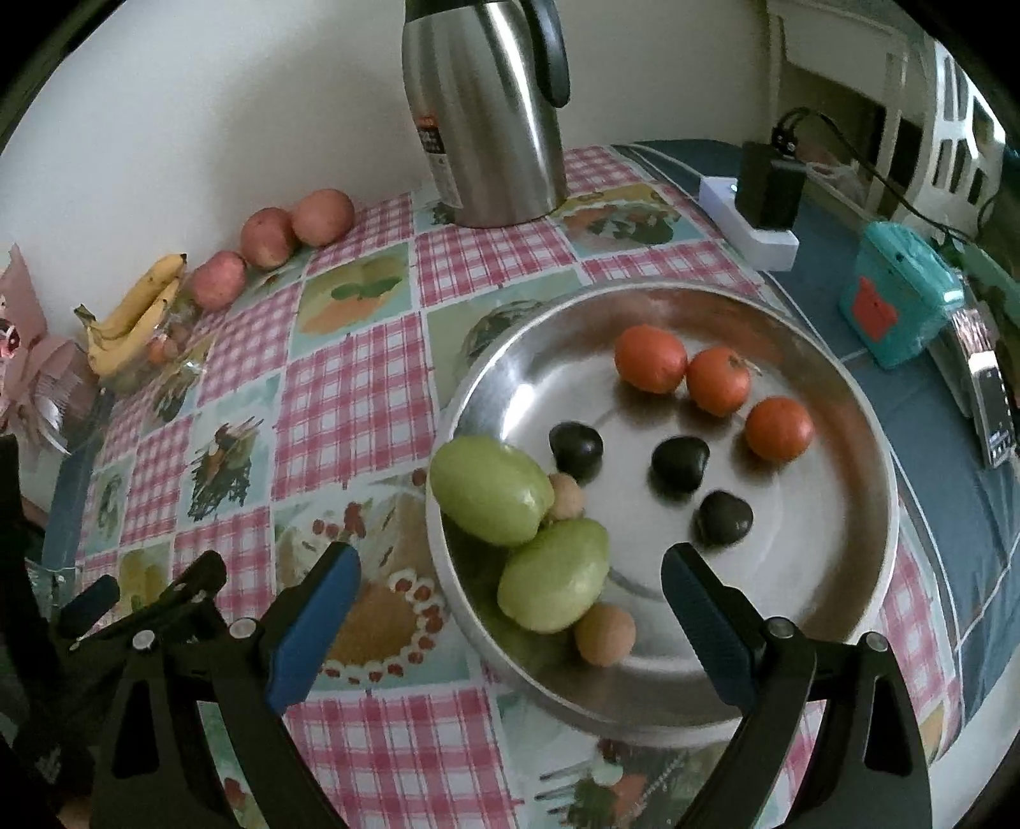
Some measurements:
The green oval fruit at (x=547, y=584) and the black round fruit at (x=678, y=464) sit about 8 cm from each other.
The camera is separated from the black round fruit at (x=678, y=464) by 17 cm.
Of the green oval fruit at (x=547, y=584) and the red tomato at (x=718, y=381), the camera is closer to the green oval fruit.
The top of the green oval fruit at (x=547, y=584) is 3 cm above the tabletop.
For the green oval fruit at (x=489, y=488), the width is 5 cm.
